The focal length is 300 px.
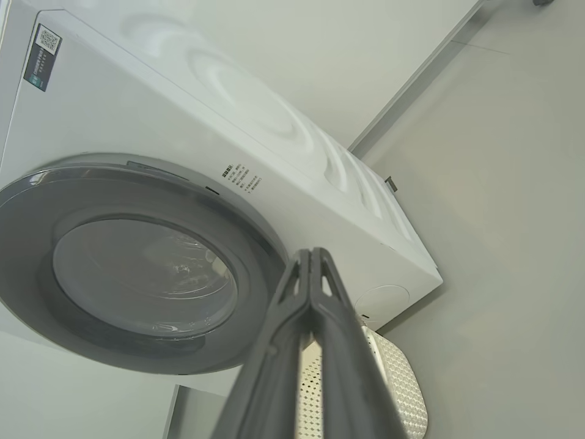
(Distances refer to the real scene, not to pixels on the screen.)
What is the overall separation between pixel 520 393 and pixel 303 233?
38.1 cm

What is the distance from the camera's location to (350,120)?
39.73 inches

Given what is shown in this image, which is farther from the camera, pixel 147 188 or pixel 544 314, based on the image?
pixel 544 314

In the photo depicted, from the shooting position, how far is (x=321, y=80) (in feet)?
3.067

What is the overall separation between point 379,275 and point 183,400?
1231mm

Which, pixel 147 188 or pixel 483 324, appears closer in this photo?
pixel 147 188

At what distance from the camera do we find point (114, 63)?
31.3 cm

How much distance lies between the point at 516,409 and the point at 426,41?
939mm

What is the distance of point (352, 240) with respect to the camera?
1.535ft

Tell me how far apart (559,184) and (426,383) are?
420mm

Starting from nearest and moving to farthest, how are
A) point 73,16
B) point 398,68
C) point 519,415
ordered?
1. point 73,16
2. point 519,415
3. point 398,68

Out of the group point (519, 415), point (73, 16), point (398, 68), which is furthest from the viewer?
point (398, 68)

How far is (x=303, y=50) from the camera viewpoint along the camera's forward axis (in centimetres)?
88.6

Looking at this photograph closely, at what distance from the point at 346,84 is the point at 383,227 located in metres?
0.616

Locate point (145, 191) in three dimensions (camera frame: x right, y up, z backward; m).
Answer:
(-0.164, 0.032, -0.348)

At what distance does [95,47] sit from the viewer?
0.303 m

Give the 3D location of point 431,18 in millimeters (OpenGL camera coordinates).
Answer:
(403, 586, -834)

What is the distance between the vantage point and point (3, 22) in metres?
0.283

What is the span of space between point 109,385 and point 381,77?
4.870 feet

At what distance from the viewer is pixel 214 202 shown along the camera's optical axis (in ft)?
1.185

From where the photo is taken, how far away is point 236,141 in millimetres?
374

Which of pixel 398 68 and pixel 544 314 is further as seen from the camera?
pixel 398 68

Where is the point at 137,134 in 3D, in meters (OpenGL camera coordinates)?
(-0.177, 0.098, -0.355)
